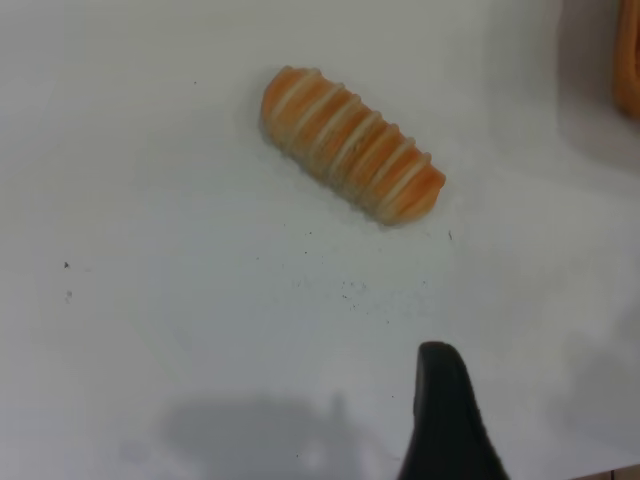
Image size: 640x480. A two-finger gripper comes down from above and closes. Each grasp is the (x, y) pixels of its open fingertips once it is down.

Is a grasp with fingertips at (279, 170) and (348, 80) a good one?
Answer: Yes

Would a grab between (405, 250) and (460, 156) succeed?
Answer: No

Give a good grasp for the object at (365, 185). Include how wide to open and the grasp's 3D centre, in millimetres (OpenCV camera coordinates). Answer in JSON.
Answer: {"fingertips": [[304, 186], [394, 114]], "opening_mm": 88, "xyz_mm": [17, -71, 446]}

